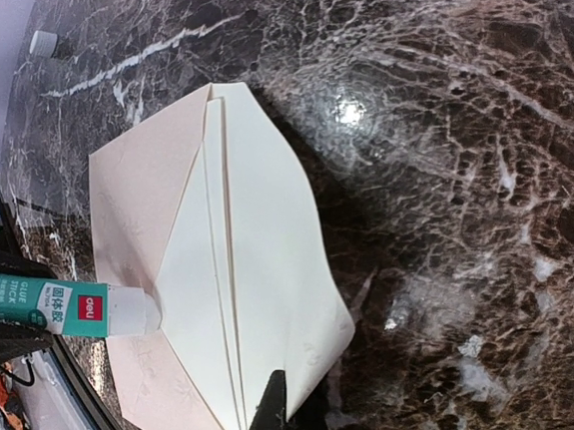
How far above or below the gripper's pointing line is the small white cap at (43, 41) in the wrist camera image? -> Up by 12.7 cm.
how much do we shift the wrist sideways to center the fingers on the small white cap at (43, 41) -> Left by 22.8 cm.
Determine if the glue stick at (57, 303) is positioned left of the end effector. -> Yep.
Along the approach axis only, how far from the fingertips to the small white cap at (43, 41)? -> 21.7 cm.
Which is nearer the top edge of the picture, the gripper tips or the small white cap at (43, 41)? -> The small white cap at (43, 41).
